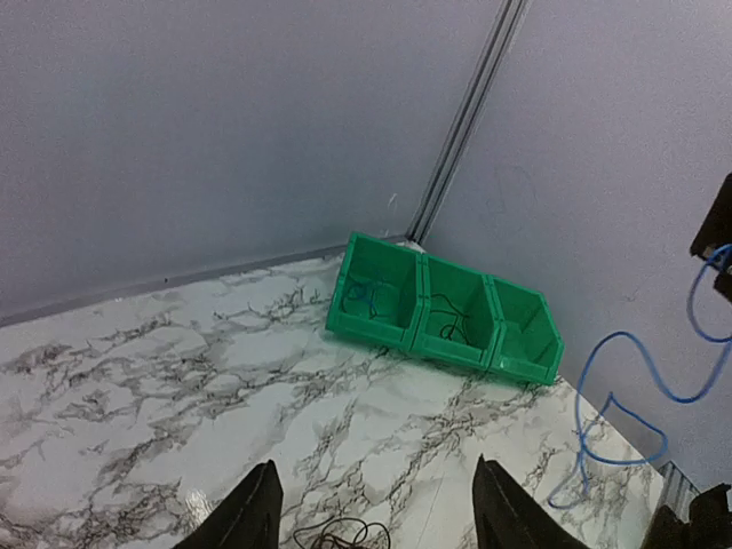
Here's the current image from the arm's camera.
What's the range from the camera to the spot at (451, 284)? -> approximately 660 millimetres
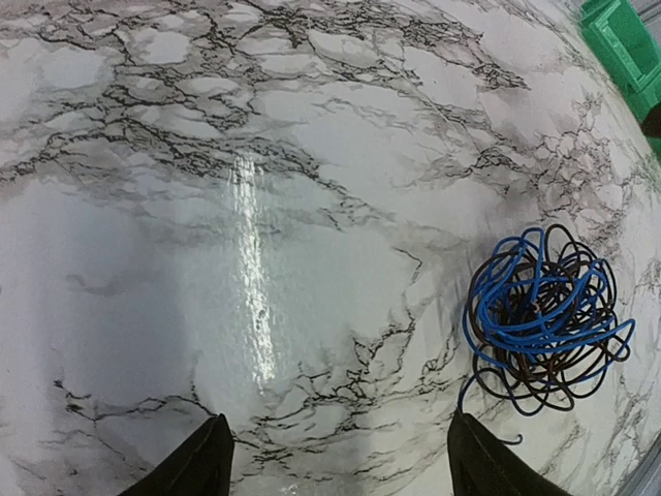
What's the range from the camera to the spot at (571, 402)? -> approximately 172 millimetres
